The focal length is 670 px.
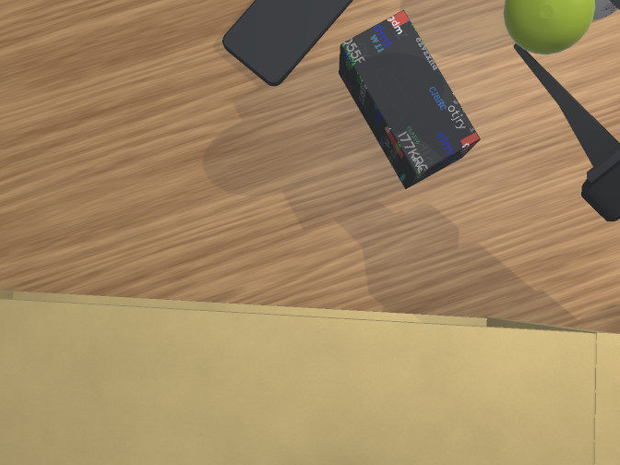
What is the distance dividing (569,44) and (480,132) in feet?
0.552

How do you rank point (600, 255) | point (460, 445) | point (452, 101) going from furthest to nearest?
point (600, 255), point (452, 101), point (460, 445)

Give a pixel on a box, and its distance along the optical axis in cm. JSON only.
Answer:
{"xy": [405, 100], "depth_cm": 54.4}

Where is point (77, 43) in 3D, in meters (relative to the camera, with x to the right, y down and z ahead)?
(-0.220, -0.178, 0.634)

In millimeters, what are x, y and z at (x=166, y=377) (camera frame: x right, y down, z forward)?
(-75, 76, 351)

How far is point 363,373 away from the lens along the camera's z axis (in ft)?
1.145

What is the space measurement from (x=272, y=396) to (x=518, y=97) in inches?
15.95

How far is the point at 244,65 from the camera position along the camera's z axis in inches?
24.73

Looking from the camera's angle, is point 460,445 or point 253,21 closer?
point 460,445

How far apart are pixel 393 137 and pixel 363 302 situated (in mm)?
155

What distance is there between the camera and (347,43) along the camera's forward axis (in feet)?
1.805

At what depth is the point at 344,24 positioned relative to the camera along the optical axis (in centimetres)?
63.0

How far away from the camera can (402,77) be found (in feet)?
1.792

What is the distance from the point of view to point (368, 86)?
54.6cm

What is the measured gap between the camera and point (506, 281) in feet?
1.979

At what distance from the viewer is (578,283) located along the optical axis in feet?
1.974

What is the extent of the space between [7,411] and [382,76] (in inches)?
14.46

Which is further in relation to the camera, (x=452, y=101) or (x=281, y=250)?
(x=281, y=250)
